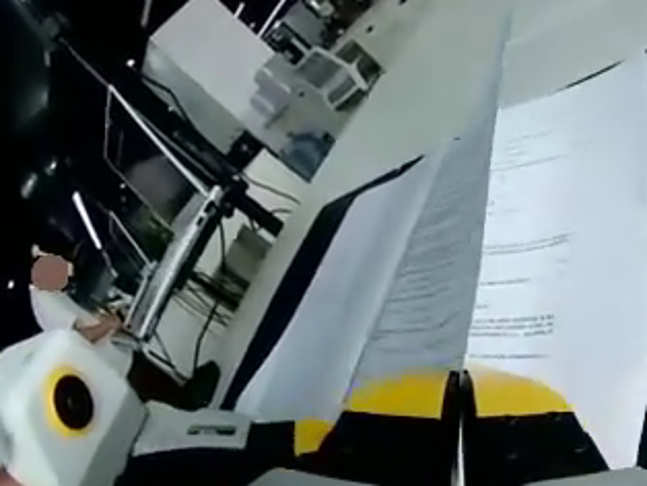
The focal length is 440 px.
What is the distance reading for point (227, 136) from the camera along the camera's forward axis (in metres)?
4.542

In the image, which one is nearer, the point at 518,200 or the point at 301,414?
the point at 518,200

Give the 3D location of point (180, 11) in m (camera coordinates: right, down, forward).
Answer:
(-1.805, -2.478, 4.294)

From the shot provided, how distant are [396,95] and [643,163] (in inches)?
21.76

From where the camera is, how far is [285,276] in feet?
1.843

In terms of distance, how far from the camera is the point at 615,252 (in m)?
0.152

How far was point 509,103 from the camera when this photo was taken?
0.326 meters

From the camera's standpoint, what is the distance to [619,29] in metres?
0.243

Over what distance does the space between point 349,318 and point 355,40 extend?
300.8 cm

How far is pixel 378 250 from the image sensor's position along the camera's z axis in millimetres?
362

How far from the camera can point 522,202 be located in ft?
0.738

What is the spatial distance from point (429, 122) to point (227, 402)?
401mm

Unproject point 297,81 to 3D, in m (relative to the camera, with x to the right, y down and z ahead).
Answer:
(-0.267, -1.354, 3.554)

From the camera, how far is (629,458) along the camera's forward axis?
0.335 ft

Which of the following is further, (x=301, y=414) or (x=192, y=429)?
(x=301, y=414)

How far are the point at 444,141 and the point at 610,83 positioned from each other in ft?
0.616

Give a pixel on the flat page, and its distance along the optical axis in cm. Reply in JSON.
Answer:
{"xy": [592, 196], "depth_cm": 18.1}

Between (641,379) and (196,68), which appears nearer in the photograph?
(641,379)
